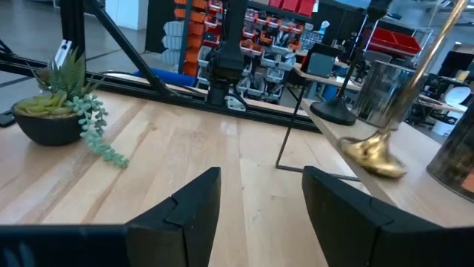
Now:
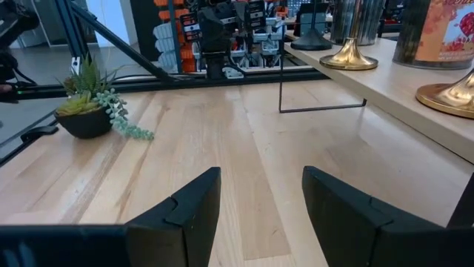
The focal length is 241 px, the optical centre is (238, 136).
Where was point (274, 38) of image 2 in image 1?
[281, 67]
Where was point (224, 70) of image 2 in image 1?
[226, 97]
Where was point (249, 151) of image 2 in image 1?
[235, 217]
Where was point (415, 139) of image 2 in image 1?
hidden
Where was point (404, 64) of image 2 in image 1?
[443, 183]
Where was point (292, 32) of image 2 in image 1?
[299, 66]
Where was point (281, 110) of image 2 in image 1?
[277, 165]
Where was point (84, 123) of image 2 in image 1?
[47, 129]
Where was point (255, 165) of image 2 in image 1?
[238, 239]
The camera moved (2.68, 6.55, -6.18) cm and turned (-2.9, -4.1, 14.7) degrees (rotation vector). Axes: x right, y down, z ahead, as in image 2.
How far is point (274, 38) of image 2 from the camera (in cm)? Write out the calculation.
Same point in image 1: (281, 67)
Lens distortion: small
With the camera's turn undone = (281, 67) rotated by (2.9, 4.1, -14.7) degrees = (279, 42)
Disparity in x = 279 - 274 = 5 px, too small to triangulate
Depth by eye ≈ 221.4 cm
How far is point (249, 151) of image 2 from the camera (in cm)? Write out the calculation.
Same point in image 1: (235, 217)
Lens distortion: small
With the camera's turn undone = (235, 217) rotated by (2.9, 4.1, -14.7) degrees = (271, 200)
Disparity in y = 200 - 151 = 49 px
Pixels from centre = 200 - 136 = 64 px
Depth = (focal length * move down - pixels from centre * move ahead) / disparity = (241 * 6.55 - 64 * (-6.18)) / 49 = (1578.55 - (-395.52)) / 49 = 1974.07 / 49 = 40.3 cm
